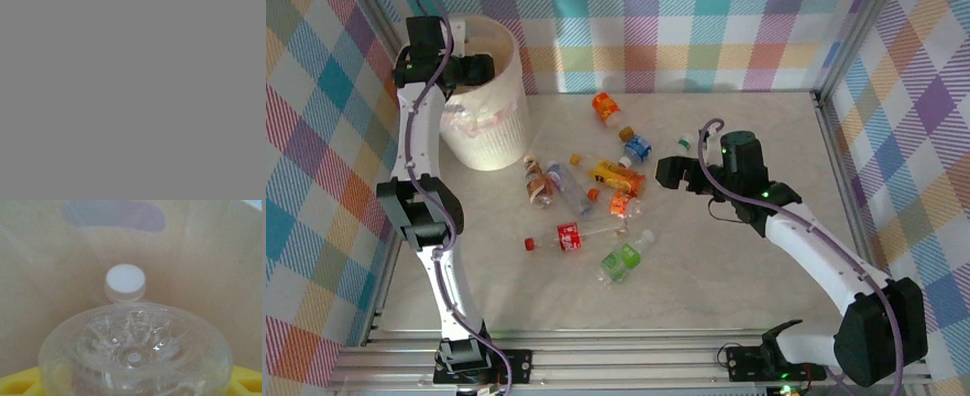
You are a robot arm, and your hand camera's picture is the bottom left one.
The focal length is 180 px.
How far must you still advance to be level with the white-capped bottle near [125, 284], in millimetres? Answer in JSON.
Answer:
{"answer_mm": 91}
